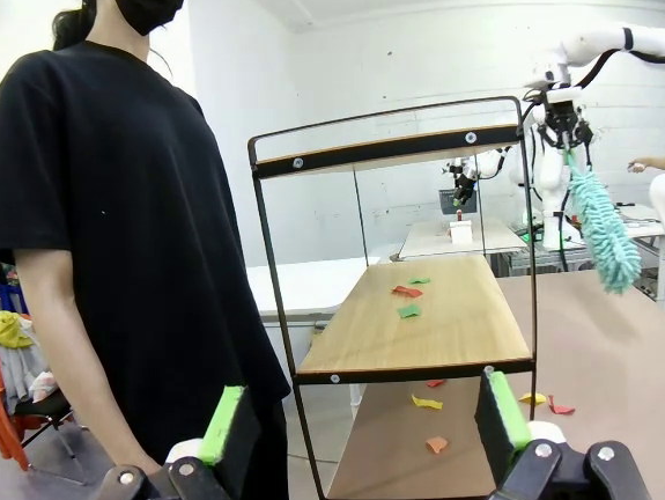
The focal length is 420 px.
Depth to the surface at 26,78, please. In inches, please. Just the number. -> 12.3
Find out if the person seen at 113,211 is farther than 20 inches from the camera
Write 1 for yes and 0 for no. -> 0
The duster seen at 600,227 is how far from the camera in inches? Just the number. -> 24.8
